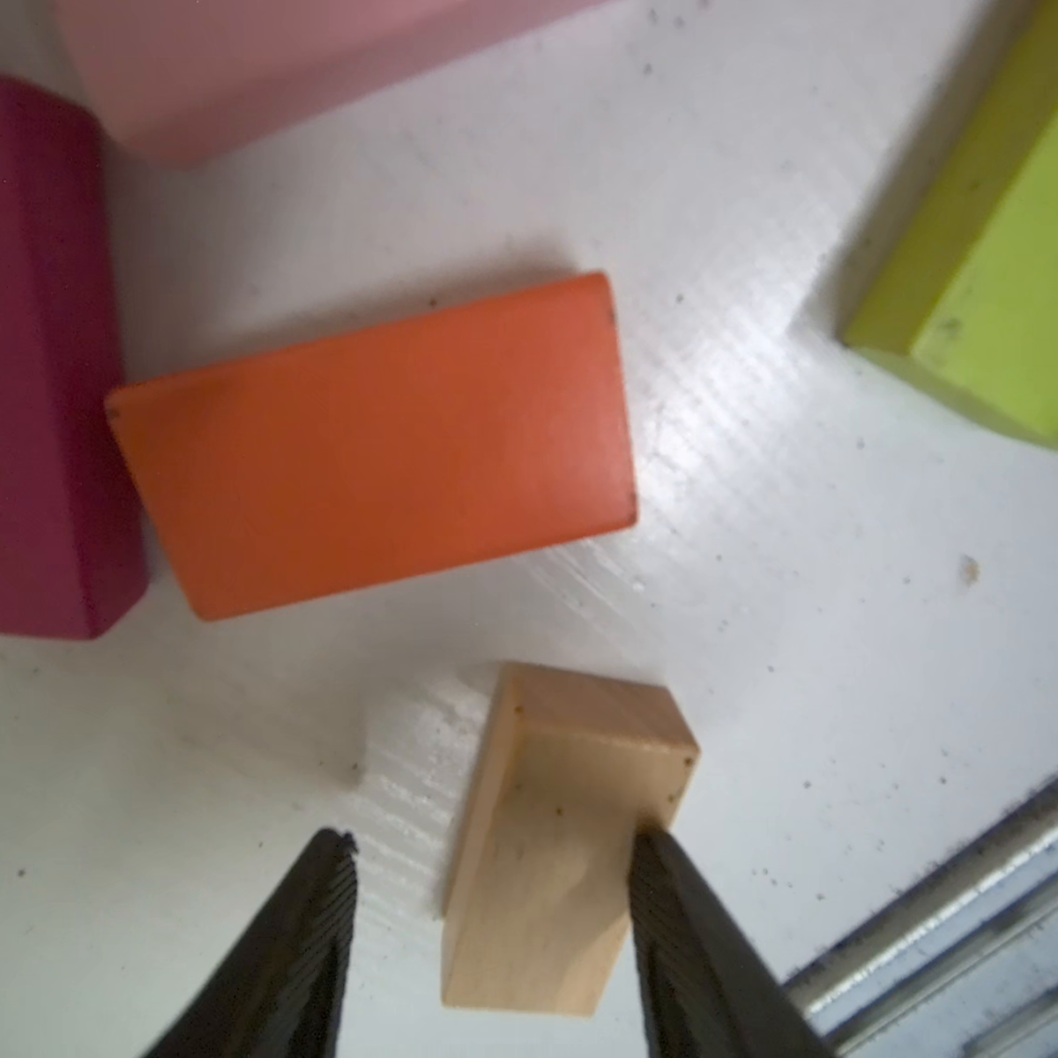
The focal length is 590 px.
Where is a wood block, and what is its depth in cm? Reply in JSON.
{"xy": [589, 755], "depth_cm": 8.8}
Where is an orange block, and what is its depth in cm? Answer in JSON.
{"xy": [419, 446], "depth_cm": 7.1}
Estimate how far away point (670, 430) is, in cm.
8.5
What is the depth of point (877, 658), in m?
0.100
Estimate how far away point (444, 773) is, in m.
0.105
